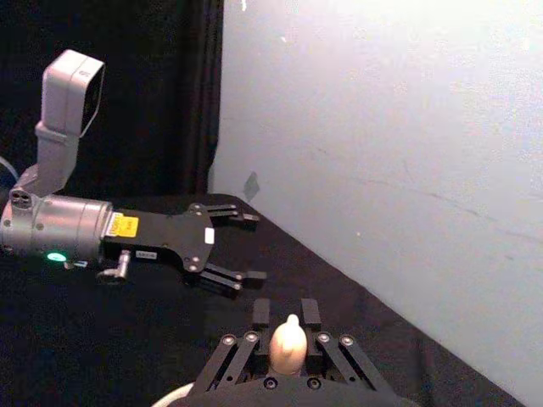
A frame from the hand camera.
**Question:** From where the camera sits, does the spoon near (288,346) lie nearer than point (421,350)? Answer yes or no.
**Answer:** Yes

